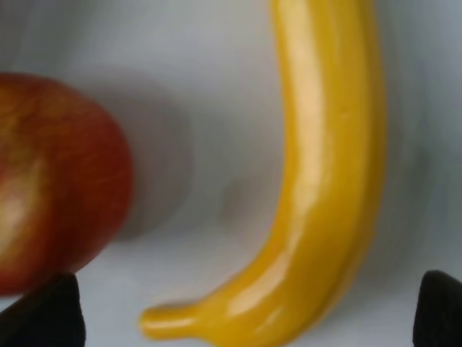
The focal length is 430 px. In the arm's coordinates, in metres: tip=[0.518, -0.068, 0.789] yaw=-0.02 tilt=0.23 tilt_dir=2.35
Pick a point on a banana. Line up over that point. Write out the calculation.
Banana: pixel (308, 260)
Spot straight below the gripper: (267, 210)
Gap right in the picture ≈ 0.017 m
Gap up in the picture ≈ -0.006 m
Picture right, in the arm's axes = (cos(yaw), sin(yaw)) = (cos(-0.02), sin(-0.02)) = (1.000, -0.020)
Picture up, in the arm's axes = (-sin(yaw), cos(yaw)) = (0.020, 1.000)
Move = gap right × picture right + gap up × picture up = 0.017 × (1.000, -0.020) + (-0.006) × (0.020, 1.000) = (0.017, -0.006) m
Goal = tip + move = (0.518, -0.068) + (0.017, -0.006) = (0.535, -0.074) m
Length of the move = √(0.017² + (-0.006)²) = 0.018 m
Lined up already (within 0.02 m)? 0.018 < 0.02, so yes
